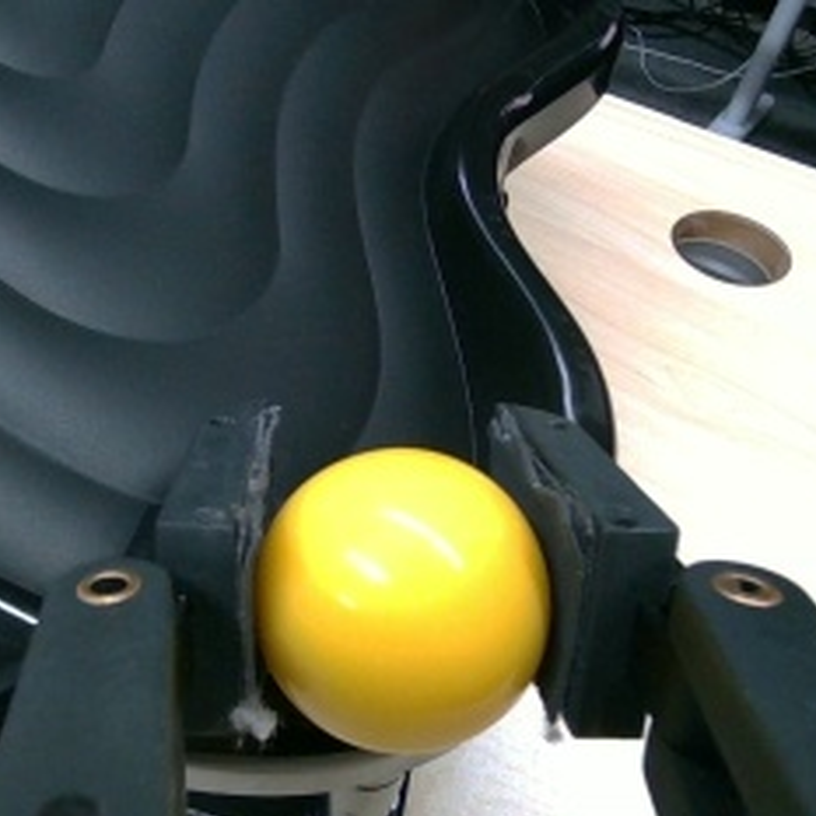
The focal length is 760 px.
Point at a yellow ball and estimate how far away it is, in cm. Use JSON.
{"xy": [400, 579], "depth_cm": 7.3}
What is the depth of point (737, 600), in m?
0.07
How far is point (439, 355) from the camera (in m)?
0.13
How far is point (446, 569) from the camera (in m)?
0.07
